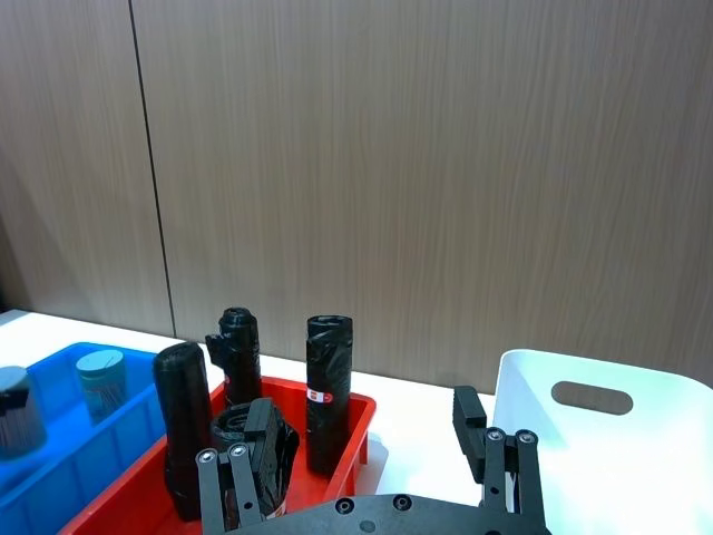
What's the z-distance of the surface at [399, 440] from the camera? Answer in centimeters. Number only. Answer: 51.5
the depth at the surface at [72, 284]? Answer in centimeters. Number only. Answer: 78.1
The surface at [72, 284] is how far from the surface at [598, 113]? Answer in centimeters. Number only. Answer: 84.8
Range to the surface at [84, 242]? Answer in centimeters. Number only. Answer: 74.2
